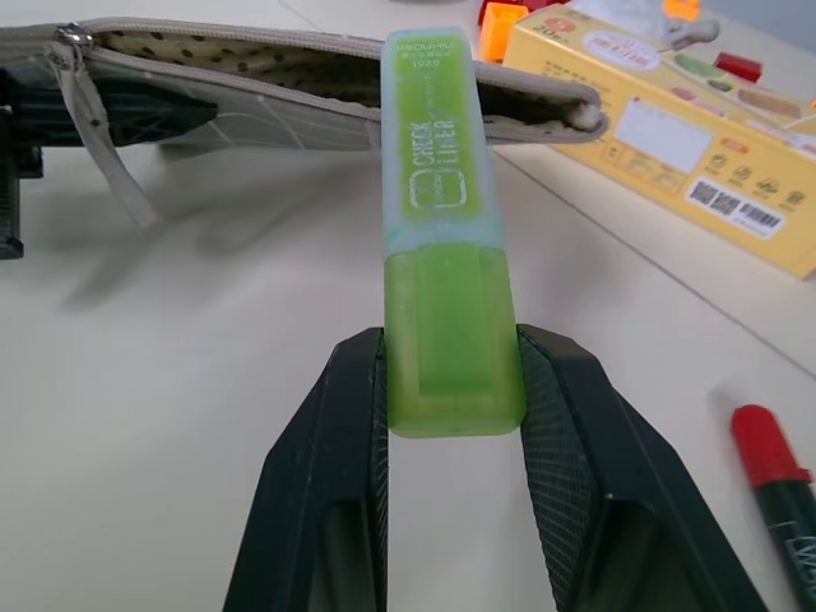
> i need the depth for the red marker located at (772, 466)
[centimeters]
Maybe 18.5 centimeters.
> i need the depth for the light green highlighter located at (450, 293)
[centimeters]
Maybe 9.4 centimeters.
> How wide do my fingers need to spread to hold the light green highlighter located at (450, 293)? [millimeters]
My estimate is 24 millimeters.
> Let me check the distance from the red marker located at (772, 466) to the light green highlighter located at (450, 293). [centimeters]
approx 16.9 centimeters
